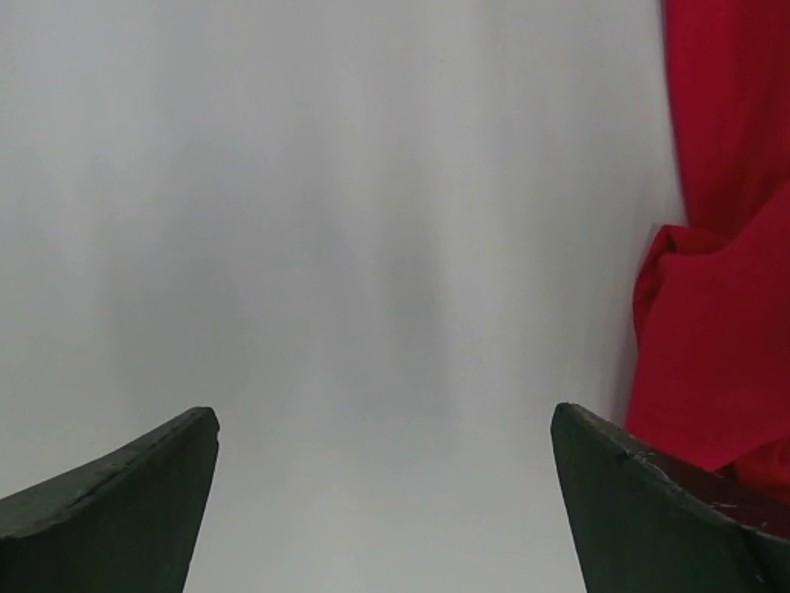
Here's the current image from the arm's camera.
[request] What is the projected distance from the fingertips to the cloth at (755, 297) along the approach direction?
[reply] Around 0.116 m to go.
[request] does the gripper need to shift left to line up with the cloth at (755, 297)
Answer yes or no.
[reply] No.
